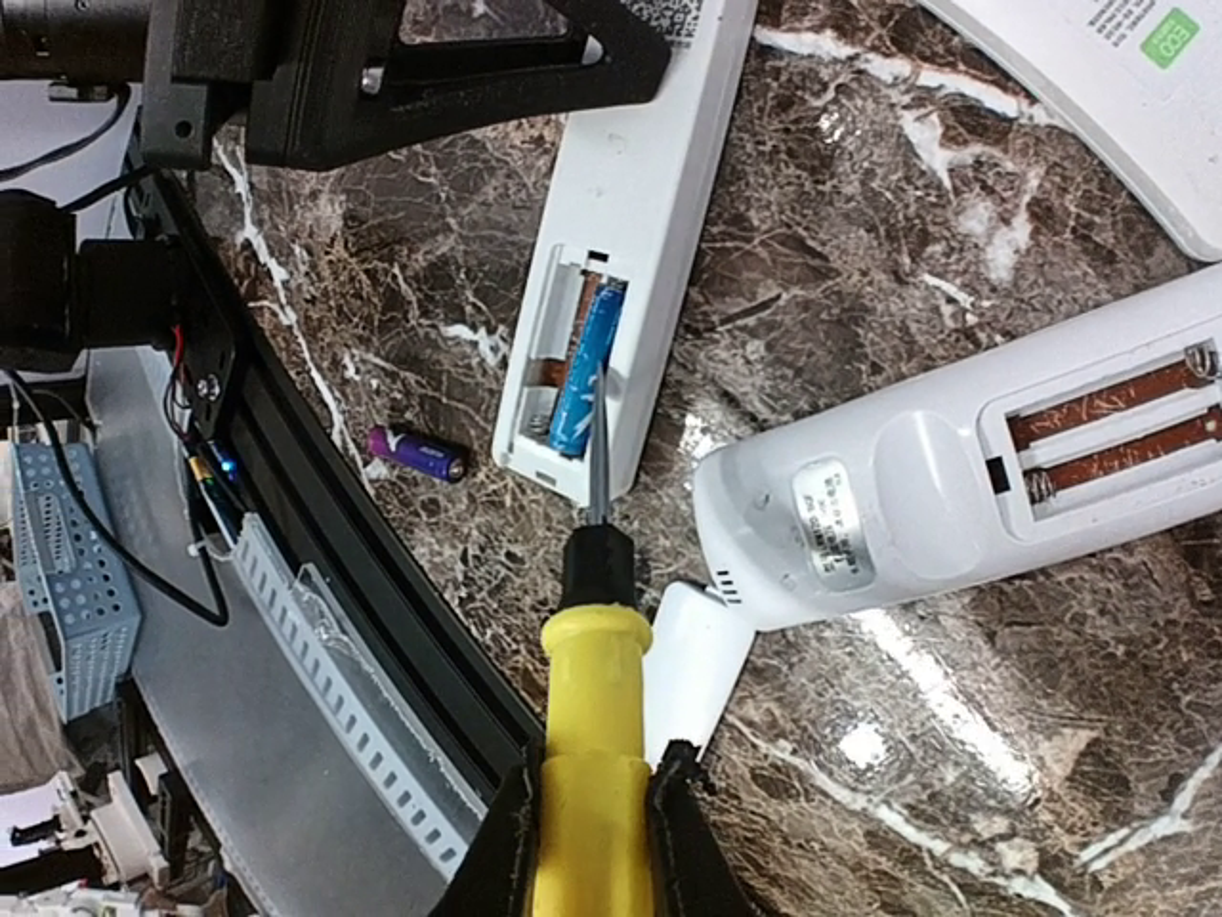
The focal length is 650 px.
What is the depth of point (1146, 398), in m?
0.089
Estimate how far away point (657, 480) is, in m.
0.171
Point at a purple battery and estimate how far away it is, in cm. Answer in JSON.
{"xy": [422, 453], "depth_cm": 20.9}
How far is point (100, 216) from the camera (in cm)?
41.9
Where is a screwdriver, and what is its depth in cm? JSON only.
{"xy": [592, 874], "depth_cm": 6.4}
